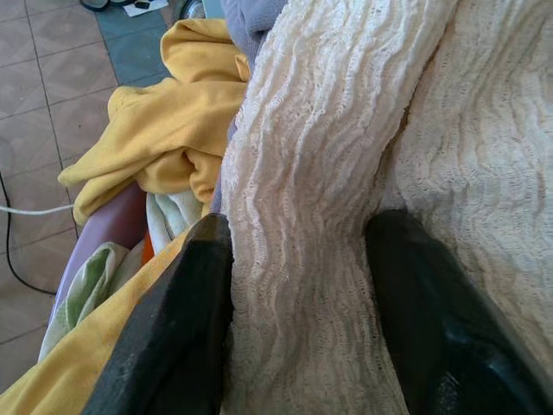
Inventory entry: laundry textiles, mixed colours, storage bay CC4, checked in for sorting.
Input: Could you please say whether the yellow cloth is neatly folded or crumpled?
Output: The yellow cloth is crumpled.
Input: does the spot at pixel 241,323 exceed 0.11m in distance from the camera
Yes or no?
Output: no
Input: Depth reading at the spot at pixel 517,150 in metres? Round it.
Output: roughly 0.08m
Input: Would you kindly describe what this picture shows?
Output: Two dark gripper fingers sit around a fold of cream textured fabric, with yellow and other coloured cloths beside it and a tiled floor below.
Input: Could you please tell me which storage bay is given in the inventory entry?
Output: Bay CC4
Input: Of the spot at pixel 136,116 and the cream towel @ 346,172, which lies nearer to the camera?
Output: the cream towel @ 346,172
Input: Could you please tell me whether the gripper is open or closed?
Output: It is open.
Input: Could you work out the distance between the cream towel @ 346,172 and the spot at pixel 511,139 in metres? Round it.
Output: roughly 0.04m
